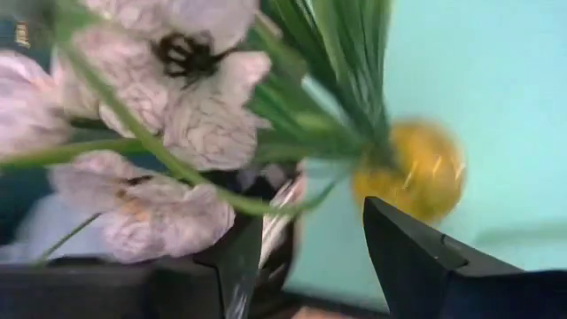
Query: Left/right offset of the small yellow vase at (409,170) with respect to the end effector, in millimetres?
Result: Right by 63 millimetres
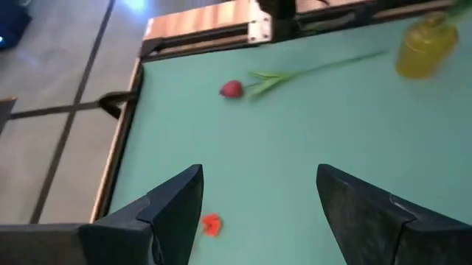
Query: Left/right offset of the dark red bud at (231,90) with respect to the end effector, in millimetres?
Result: Left by 25 millimetres
